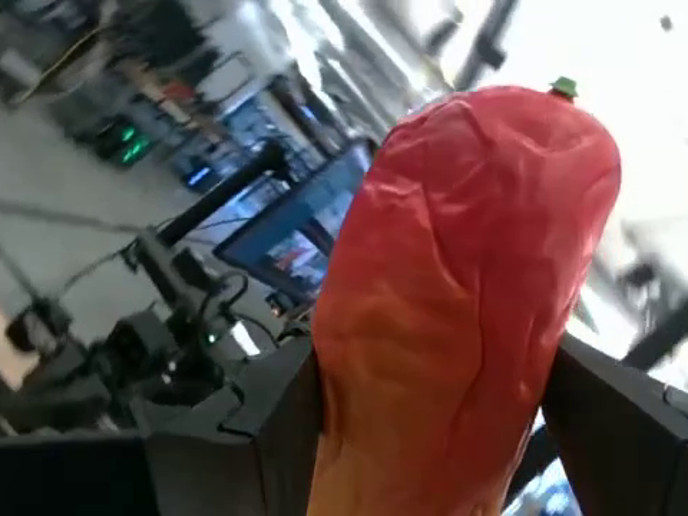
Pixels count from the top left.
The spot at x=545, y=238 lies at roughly 0.08 meters from the camera.
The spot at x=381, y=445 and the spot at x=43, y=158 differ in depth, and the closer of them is the spot at x=381, y=445.
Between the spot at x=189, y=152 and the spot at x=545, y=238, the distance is 5.00 meters.
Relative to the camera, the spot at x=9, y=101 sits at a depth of 3.85 meters.
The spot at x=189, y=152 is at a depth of 4.73 meters.
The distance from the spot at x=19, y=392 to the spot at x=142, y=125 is 4.57 meters.
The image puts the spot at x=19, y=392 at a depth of 0.40 meters.
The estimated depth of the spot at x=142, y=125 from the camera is 4.48 meters.
